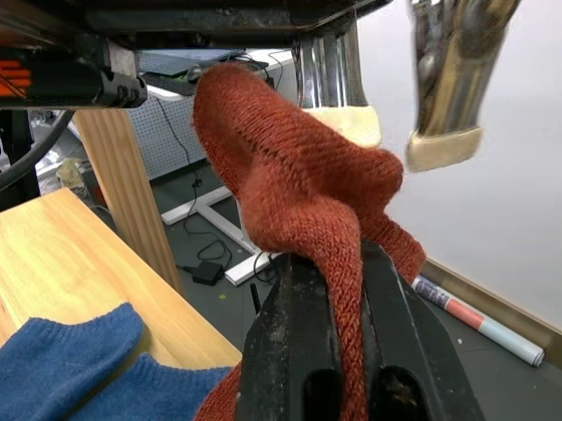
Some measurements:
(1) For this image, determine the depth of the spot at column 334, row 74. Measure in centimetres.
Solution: 9.2 centimetres
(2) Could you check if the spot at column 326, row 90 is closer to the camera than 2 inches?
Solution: nope
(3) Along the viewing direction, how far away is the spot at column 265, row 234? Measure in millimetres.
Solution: 79 millimetres
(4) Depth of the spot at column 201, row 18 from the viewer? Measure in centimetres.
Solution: 8.2 centimetres
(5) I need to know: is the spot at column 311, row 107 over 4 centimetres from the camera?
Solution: yep
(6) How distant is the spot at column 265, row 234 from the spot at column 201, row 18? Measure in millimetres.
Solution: 47 millimetres
